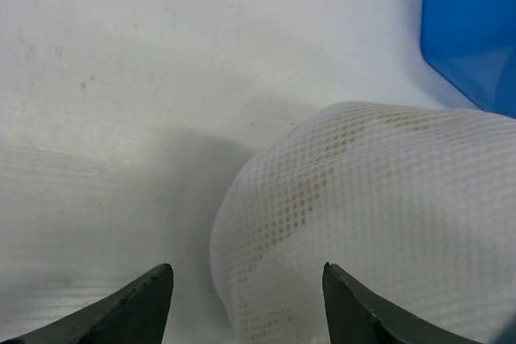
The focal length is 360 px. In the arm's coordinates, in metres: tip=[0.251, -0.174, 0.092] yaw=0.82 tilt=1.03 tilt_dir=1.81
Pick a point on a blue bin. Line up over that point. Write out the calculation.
Blue bin: pixel (490, 38)
Going straight down, the gripper lands at: (154, 246)
Gap right in the picture ~ 0.357 m
Gap up in the picture ~ 0.207 m
Picture right, in the arm's axes = (cos(yaw), sin(yaw)) = (cos(0.82), sin(0.82)) = (0.682, 0.731)
Picture up, in the arm's axes = (-sin(yaw), cos(yaw)) = (-0.731, 0.682)
Move = gap right * picture right + gap up * picture up = 0.357 * (0.682, 0.731) + 0.207 * (-0.731, 0.682) = (0.092, 0.402) m
New position = tip + move = (0.251, -0.174) + (0.092, 0.402) = (0.343, 0.228) m
Length of the move = sqrt(0.092**2 + 0.402**2) = 0.412 m
Lined up before the move (within 0.02 m)? 0.412 >= 0.02, so no
